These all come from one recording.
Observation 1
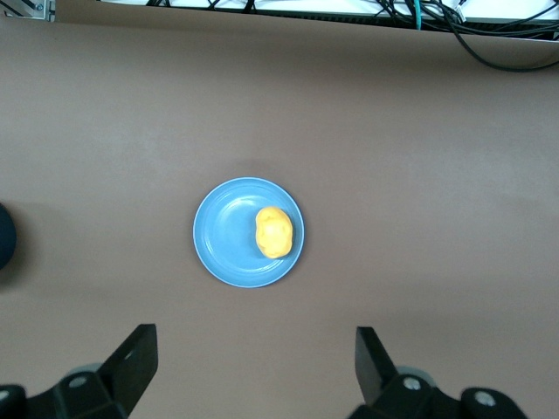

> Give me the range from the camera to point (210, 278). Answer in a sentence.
By my estimate, point (210, 278) is 62.9 cm from the camera.
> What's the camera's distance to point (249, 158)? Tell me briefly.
In camera coordinates, point (249, 158) has a depth of 62.2 cm.
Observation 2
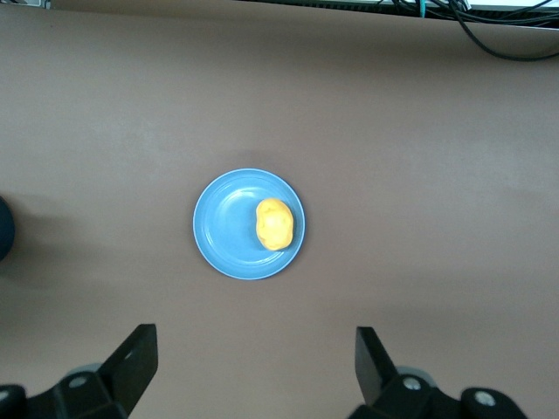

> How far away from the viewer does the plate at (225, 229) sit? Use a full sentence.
The camera's distance to the plate at (225, 229) comes out to 61.6 cm.
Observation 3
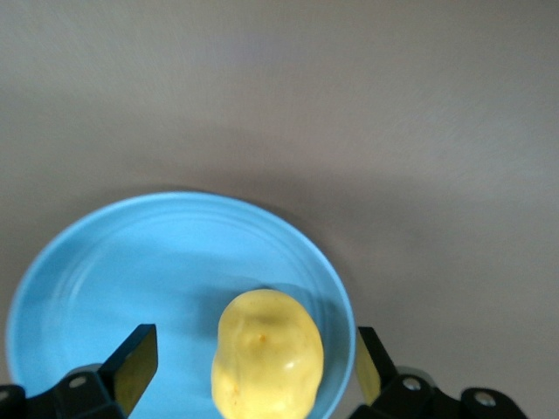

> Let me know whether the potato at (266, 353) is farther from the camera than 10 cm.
yes
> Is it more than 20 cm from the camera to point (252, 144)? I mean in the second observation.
yes
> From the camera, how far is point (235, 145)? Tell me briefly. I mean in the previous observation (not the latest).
Point (235, 145) sits 61.4 cm from the camera.
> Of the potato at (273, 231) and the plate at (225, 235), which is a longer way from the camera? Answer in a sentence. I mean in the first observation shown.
In terms of distance to the camera, between the potato at (273, 231) and the plate at (225, 235) the larger belongs to the plate.
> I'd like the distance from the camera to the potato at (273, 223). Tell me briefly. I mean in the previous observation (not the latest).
The potato at (273, 223) is at a depth of 52.7 cm.
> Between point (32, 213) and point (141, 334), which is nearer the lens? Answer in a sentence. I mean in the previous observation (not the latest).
Looking at point (141, 334) and point (32, 213), the camera sits closer to point (141, 334).
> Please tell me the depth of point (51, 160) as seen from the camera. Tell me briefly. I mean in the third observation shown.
The scene depth at point (51, 160) is 18.6 cm.
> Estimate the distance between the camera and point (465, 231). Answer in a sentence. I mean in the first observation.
Relative to the camera, point (465, 231) sits at a depth of 62.1 cm.
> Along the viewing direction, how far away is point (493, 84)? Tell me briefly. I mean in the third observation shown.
Point (493, 84) lies at roughly 20.1 cm from the camera.
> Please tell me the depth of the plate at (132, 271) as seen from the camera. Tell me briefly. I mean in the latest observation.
The plate at (132, 271) is at a depth of 19.9 cm.
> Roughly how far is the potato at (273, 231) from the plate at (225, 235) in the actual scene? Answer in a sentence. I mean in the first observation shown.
The real-world distance between the potato at (273, 231) and the plate at (225, 235) is approximately 12.6 cm.
